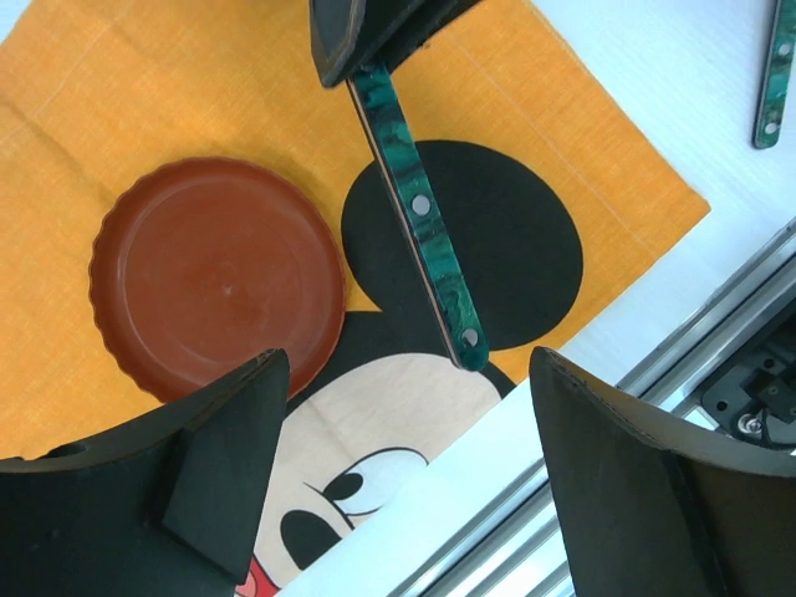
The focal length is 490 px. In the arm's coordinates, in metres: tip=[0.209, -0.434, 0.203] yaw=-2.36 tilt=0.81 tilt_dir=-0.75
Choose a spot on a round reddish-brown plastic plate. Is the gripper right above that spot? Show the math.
Round reddish-brown plastic plate: at (217, 266)
Spot straight below the gripper: (424, 312)
Error right in the picture ≈ -0.143 m
Error up in the picture ≈ 0.032 m
Picture right, in the arm's axes = (cos(yaw), sin(yaw)) = (cos(-2.36), sin(-2.36)) = (-0.710, -0.704)
Picture up, in the arm's axes = (-sin(yaw), cos(yaw)) = (0.704, -0.710)
Move = error right × picture right + error up × picture up = -0.143 × (-0.710, -0.704) + 0.032 × (0.704, -0.710) = (0.124, 0.078) m
New position = tip + move = (0.209, -0.434) + (0.124, 0.078) = (0.333, -0.356) m
Length of the move = √(0.124² + 0.078²) = 0.146 m
Lined up (within 0.02 m)? 0.146 ≥ 0.02, so no
